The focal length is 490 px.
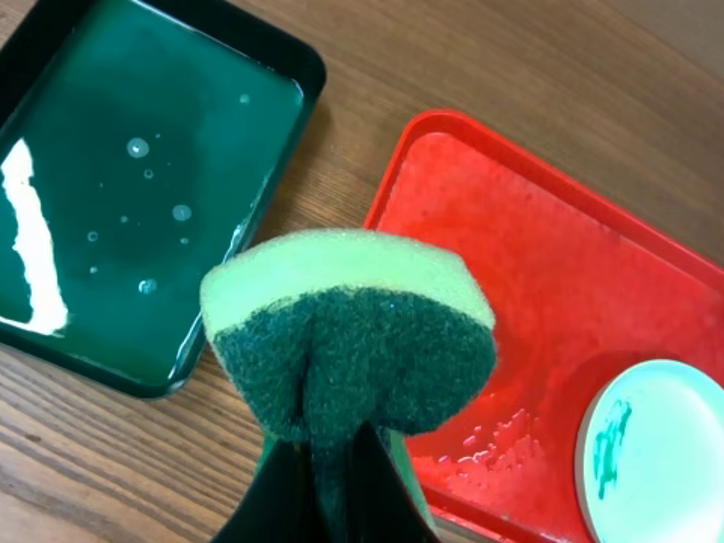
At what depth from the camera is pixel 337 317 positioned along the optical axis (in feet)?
0.245

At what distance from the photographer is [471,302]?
84mm

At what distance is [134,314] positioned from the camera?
0.306 metres

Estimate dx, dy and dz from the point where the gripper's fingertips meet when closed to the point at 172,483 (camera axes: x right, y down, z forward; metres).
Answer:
(-0.111, 0.098, 0.201)

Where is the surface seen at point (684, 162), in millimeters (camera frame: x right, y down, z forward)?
(328, -112, 518)

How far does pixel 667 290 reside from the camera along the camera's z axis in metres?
0.465

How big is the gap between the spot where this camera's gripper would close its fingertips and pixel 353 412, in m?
0.017

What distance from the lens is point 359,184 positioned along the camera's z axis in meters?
0.386

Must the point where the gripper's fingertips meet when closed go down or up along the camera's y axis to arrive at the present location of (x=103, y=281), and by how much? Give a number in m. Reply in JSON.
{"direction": "up", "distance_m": 0.028}

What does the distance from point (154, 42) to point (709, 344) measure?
541 millimetres

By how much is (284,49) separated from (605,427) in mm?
387

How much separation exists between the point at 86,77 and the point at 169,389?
0.229 m

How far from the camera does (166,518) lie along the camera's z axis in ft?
0.954

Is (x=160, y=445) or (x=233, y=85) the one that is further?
(x=233, y=85)

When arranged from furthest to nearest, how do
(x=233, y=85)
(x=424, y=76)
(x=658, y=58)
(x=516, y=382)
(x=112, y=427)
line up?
1. (x=658, y=58)
2. (x=424, y=76)
3. (x=516, y=382)
4. (x=233, y=85)
5. (x=112, y=427)

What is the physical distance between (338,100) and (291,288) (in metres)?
0.354

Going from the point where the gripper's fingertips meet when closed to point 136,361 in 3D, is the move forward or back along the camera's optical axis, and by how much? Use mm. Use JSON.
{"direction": "forward", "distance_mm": 205}

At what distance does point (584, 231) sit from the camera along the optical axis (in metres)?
0.447

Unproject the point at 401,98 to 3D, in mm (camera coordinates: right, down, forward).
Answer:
(33, -147, 419)

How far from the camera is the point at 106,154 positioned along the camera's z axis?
1.058 feet

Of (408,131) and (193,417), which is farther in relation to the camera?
(408,131)

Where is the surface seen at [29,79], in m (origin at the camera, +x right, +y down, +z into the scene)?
(-0.221, -0.128, 0.309)

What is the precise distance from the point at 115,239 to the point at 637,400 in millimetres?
428

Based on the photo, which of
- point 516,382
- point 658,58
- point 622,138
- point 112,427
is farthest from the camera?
point 658,58

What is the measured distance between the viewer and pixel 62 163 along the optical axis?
0.312 metres

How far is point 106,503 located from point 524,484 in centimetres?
29.0

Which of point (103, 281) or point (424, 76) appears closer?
point (103, 281)
